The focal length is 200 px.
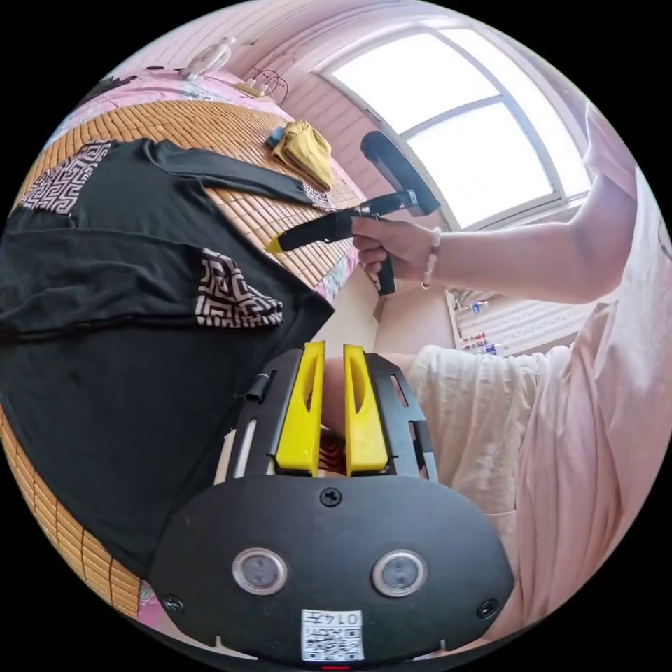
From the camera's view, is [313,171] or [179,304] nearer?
[179,304]

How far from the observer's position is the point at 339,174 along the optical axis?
3.415ft

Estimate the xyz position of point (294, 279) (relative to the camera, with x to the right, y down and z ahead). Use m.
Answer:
(-0.107, -0.149, 0.453)

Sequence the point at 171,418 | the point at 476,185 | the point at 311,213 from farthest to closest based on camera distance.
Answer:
the point at 476,185 > the point at 311,213 > the point at 171,418

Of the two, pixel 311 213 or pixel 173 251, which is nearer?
pixel 173 251

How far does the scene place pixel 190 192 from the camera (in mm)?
295

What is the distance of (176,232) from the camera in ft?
0.893

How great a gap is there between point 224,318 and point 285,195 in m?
0.491

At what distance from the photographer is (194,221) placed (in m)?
0.306

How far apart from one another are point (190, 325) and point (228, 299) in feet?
0.308

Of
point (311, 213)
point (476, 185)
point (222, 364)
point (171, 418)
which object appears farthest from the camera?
point (476, 185)

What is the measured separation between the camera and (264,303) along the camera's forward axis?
386 millimetres

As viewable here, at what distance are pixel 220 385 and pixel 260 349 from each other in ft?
0.337

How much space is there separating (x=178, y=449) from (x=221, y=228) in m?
0.440

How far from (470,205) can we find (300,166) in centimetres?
232.1

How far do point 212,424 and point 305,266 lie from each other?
463mm

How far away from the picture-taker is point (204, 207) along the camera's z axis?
326 millimetres

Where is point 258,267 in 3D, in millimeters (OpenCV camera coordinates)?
(-182, -169, 408)

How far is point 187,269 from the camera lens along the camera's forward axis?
0.286m

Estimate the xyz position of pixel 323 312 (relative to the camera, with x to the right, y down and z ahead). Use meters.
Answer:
(-0.040, -0.076, 0.504)

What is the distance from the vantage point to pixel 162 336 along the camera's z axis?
23.5cm

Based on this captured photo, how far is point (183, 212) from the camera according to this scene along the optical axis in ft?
0.941

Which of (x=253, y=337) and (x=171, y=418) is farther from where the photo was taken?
(x=253, y=337)
